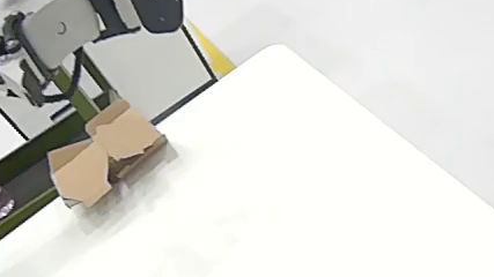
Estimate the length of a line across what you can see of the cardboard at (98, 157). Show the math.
Real size ≈ 13.5 cm
Edge pixels: (58, 189), (146, 119)
Size in pixels = √((146 − 58)² + (189 − 119)²) = 112 px
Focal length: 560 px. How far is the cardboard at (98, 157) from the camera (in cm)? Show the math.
Distance from the camera = focal length × real size ÷ size in pixels = 560 × 13.5 ÷ 112 = 67.5 cm
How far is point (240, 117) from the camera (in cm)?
66.5
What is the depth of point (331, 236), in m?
0.474
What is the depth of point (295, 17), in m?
2.243
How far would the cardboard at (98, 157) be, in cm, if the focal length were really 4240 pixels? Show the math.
Distance from the camera = focal length × real size ÷ size in pixels = 4240 × 13.5 ÷ 112 = 511.1 cm
